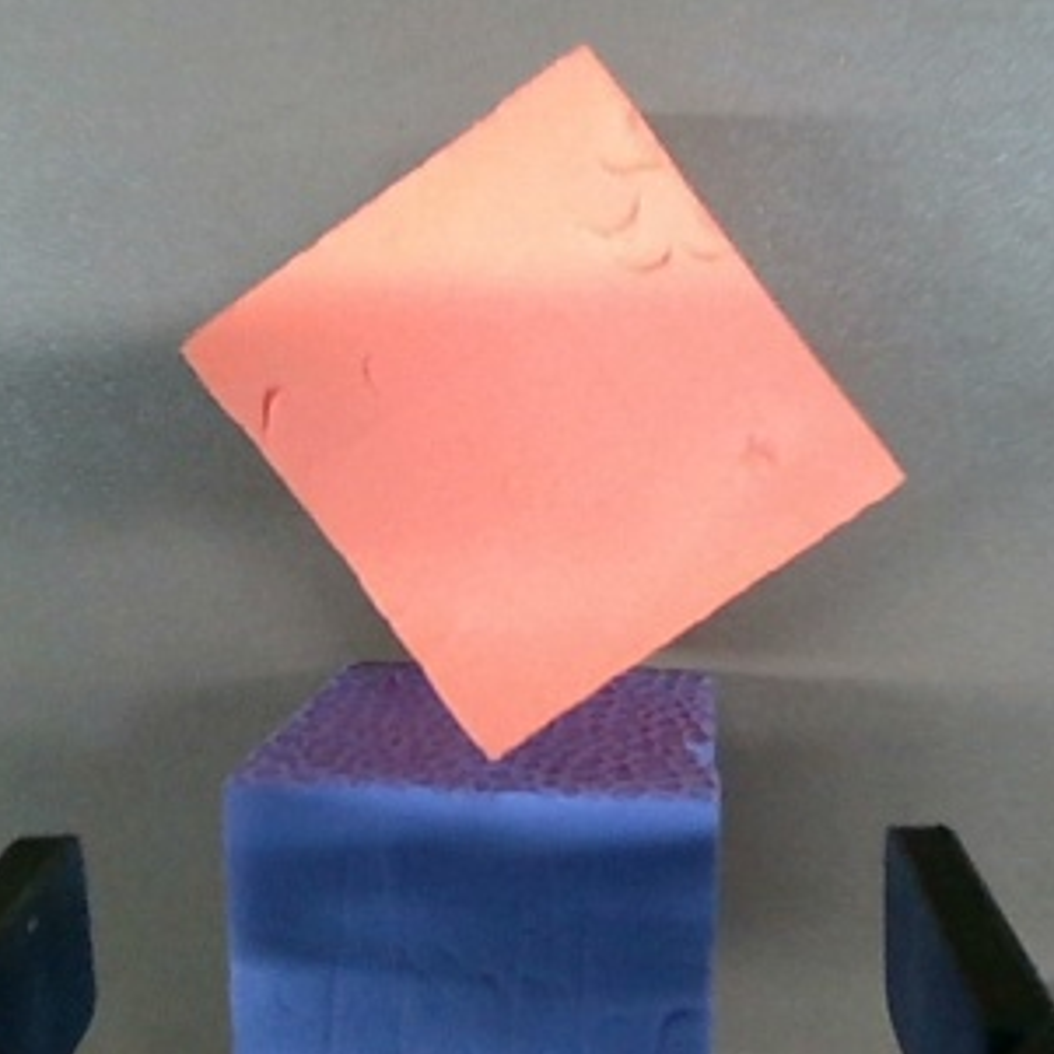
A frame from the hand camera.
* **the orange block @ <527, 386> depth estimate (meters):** 0.156
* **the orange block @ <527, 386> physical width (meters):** 0.058
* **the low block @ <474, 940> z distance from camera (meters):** 0.164
